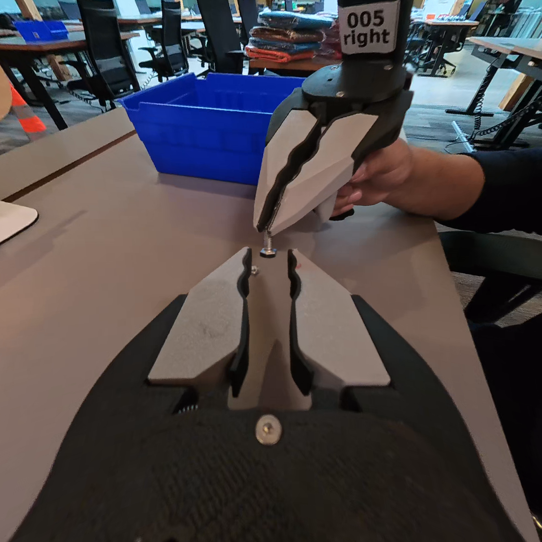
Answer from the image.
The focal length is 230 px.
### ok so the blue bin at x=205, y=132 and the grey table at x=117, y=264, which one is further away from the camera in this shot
the blue bin

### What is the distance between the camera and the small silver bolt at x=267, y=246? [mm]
142mm

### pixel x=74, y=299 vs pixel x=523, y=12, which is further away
pixel x=523, y=12

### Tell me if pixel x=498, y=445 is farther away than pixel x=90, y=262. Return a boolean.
false

